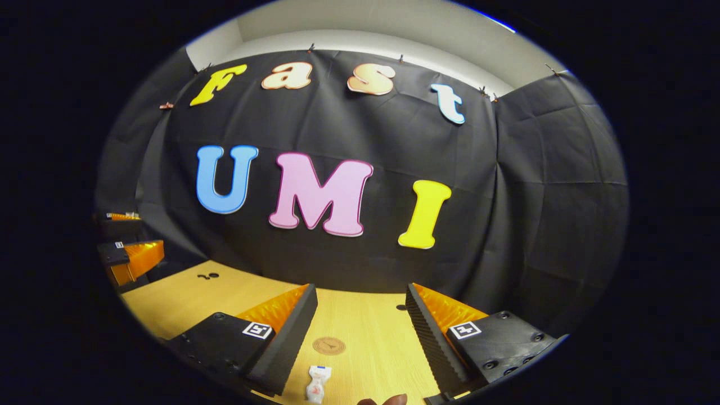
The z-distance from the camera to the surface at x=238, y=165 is 55.4cm.
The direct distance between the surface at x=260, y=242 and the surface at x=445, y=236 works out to 74.5cm.
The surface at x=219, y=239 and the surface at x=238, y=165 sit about 36.7cm from each other.
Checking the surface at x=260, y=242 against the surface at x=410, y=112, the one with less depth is the surface at x=410, y=112.
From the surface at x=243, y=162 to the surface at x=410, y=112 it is 63.8cm.
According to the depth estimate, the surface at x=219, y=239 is 58.3cm from the camera.
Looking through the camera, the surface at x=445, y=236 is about 66.4cm away.
